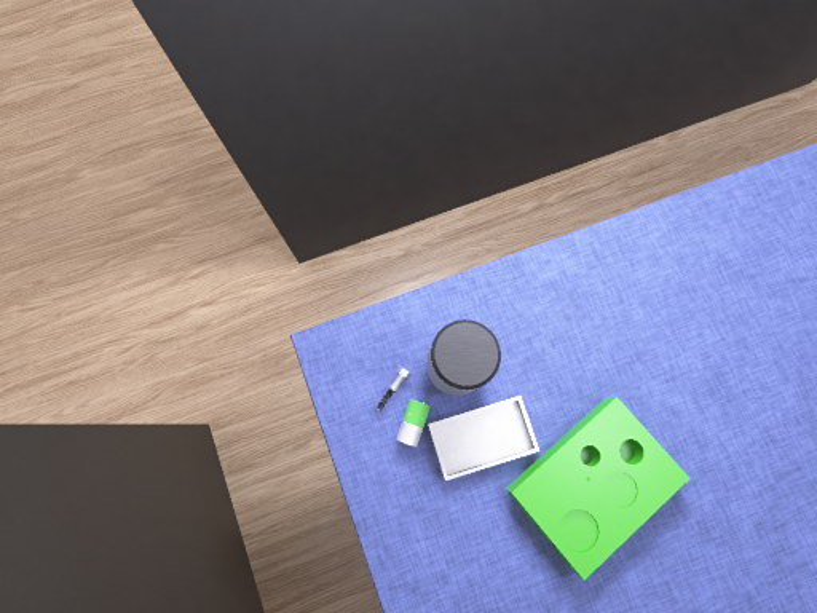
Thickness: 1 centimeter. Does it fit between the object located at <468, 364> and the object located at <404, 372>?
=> Yes
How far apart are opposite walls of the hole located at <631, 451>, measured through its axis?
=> 3 centimeters
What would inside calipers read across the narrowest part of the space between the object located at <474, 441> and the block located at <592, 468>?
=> 1 centimeter
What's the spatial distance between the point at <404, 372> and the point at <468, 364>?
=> 11 centimeters
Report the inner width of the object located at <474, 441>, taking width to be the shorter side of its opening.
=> 6 centimeters
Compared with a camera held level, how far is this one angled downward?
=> 78 deg
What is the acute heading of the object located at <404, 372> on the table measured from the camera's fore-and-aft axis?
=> 32 deg
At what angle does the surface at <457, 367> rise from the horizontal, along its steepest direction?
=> 0 deg
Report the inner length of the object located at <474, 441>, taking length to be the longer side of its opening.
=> 11 centimeters
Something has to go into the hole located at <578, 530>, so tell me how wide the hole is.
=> 4 centimeters
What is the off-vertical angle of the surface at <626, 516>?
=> 89 deg
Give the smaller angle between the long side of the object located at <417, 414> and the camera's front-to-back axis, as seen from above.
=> 16 deg
